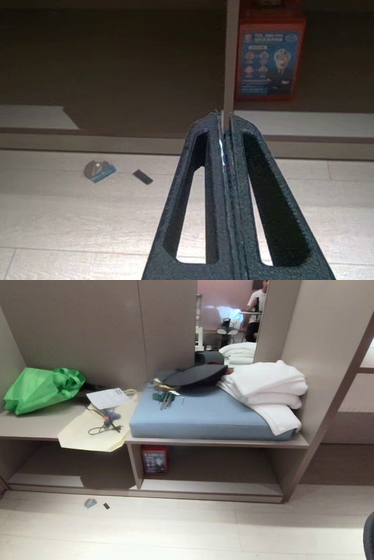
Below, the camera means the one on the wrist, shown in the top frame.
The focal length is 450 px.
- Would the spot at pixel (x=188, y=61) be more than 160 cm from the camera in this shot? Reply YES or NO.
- NO
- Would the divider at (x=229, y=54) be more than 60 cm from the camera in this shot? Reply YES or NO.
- YES
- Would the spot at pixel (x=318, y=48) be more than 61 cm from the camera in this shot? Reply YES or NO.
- YES
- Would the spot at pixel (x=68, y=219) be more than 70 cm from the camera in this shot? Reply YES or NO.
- YES
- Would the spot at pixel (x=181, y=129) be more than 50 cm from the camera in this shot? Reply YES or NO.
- YES
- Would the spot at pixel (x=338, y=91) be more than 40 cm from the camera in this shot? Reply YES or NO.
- YES
